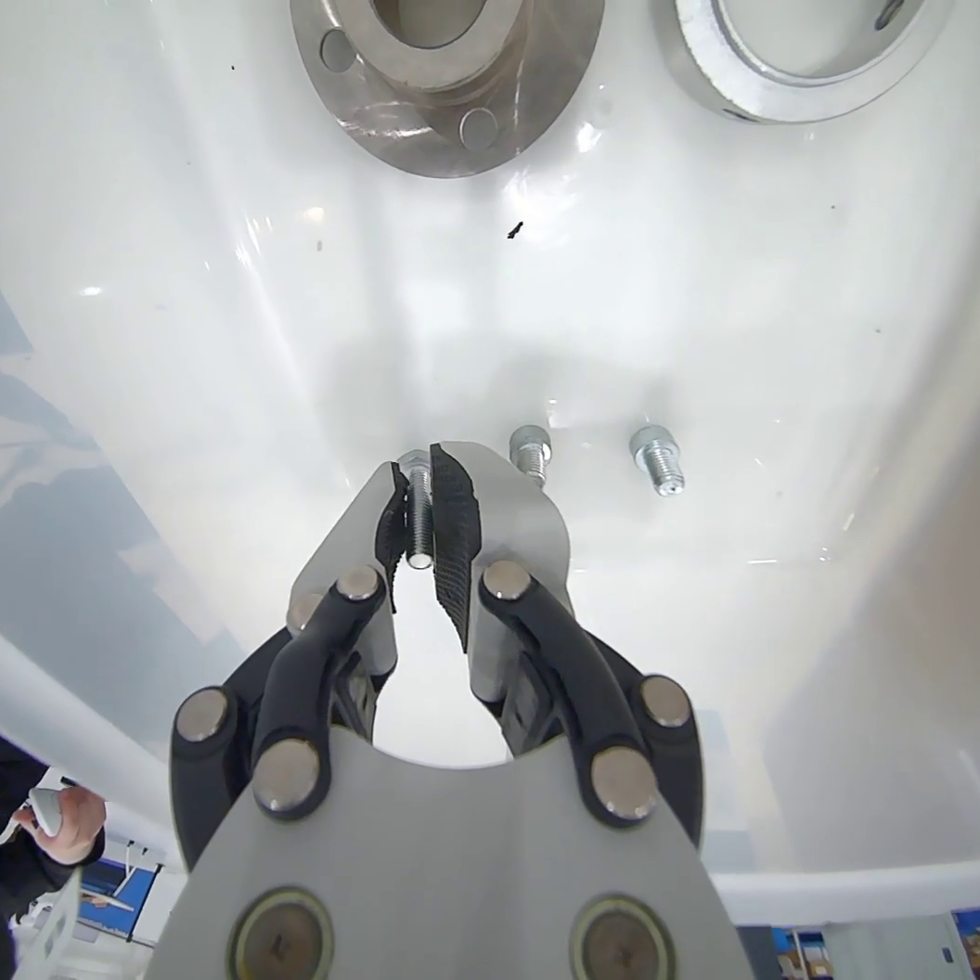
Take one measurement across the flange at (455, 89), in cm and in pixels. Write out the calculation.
True size ≈ 4.9 cm
Endpoints: (315, 89), (576, 89)
Size in pixels = 576 − 315 = 261 px
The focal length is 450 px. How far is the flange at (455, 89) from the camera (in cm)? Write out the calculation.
Distance from the camera = focal length × true size ÷ size in pixels = 450 × 4.9 ÷ 261 = 8.4 cm
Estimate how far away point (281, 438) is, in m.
0.15
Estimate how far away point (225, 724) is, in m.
0.07
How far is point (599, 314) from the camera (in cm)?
11.0
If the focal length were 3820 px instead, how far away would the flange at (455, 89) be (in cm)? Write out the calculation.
Distance from the camera = focal length × true size ÷ size in pixels = 3820 × 4.9 ÷ 261 = 71.7 cm
